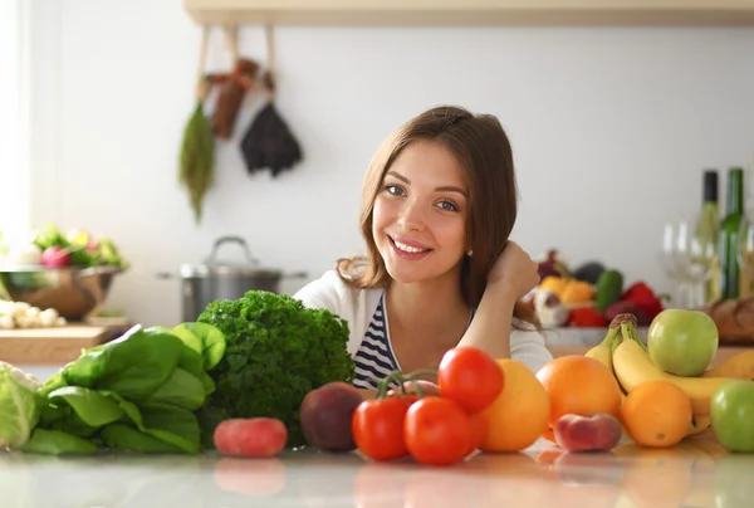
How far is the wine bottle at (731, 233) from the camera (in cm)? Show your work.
Edges: (734, 167), (727, 299)
Physical span ~ 37.5 cm
Span in the image = sqrt((734 - 727)**2 + (299 - 167)**2) = 132 px
Focal length ~ 1060 px
Depth = focal length * physical span / span in the image = 1060 * 37.5 / 132 = 301.1 cm
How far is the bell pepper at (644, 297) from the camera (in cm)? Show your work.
Edges: (627, 288), (662, 310)
Physical span ~ 10.6 cm
Span in the image = sqrt((662 - 627)**2 + (310 - 288)**2) = 41 px
Depth = focal length * physical span / span in the image = 1060 * 10.6 / 41 = 274.0 cm
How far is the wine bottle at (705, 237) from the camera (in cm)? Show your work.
Edges: (705, 170), (703, 304)
Physical span ~ 38.1 cm
Span in the image = sqrt((705 - 703)**2 + (304 - 170)**2) = 134 px
Depth = focal length * physical span / span in the image = 1060 * 38.1 / 134 = 301.4 cm
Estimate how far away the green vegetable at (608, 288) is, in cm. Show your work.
Edges: (611, 269), (604, 311)
Physical span ~ 11.4 cm
Span in the image = sqrt((611 - 604)**2 + (311 - 269)**2) = 43 px
Depth = focal length * physical span / span in the image = 1060 * 11.4 / 43 = 281.0 cm
